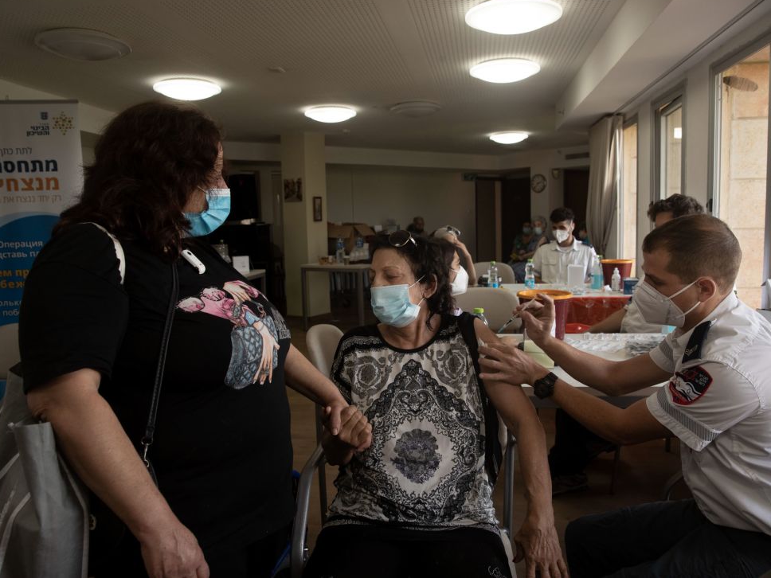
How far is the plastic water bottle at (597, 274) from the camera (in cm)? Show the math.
Opposite edges: (597, 255), (596, 290)
Actual size ≈ 26.8 cm
Size in the image = √((597 - 596)² + (290 - 255)²) = 35 px
Focal length ≈ 560 px
Distance = focal length · actual size / size in the image = 560 · 26.8 / 35 = 428.8 cm
